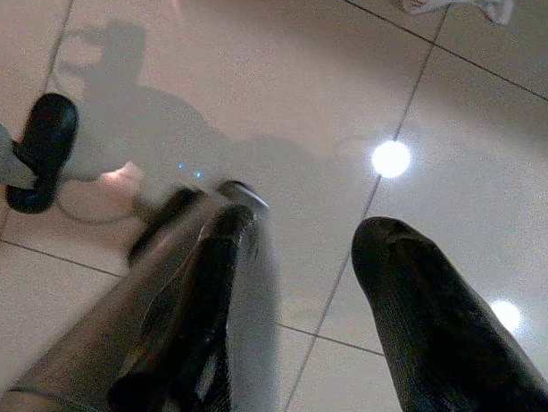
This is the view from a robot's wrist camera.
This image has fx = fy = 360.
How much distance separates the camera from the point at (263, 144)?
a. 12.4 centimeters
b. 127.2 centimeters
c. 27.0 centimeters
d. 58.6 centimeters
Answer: d.
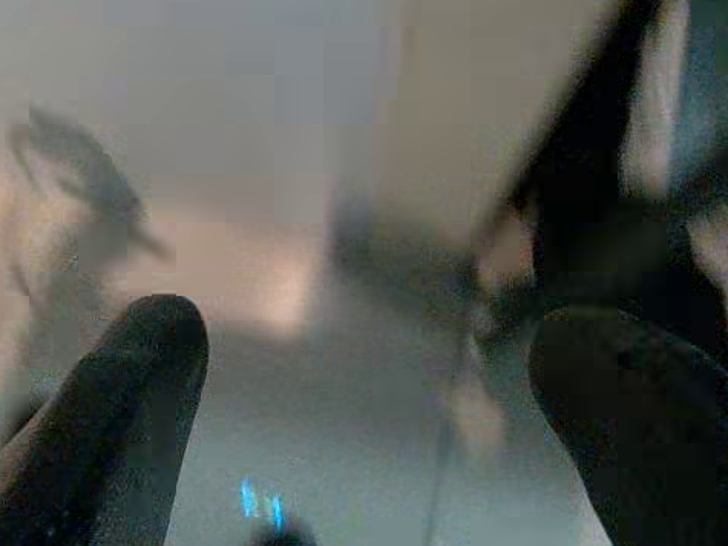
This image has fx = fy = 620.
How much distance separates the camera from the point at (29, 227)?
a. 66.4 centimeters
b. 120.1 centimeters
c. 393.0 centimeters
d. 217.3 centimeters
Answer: a.
